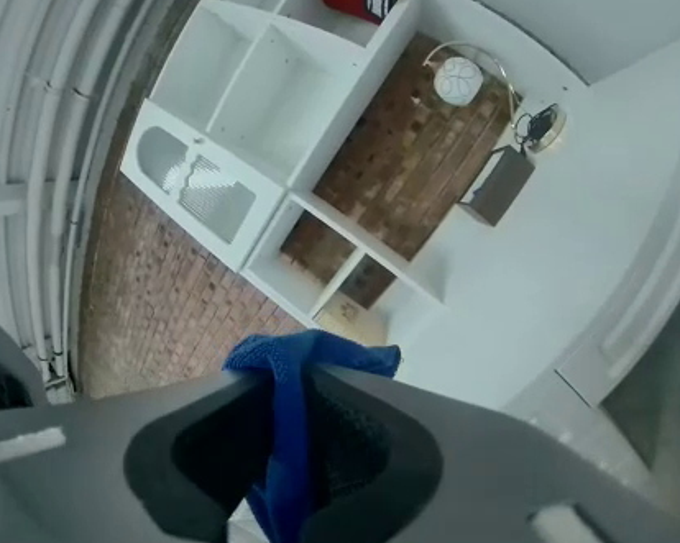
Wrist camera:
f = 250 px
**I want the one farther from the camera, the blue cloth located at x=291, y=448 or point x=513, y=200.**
Point x=513, y=200.

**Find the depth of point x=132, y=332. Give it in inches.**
53.1 inches.

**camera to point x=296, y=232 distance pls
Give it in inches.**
37.7 inches.

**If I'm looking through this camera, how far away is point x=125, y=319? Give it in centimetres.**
132.8 centimetres.

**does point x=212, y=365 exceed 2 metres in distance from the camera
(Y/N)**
N.

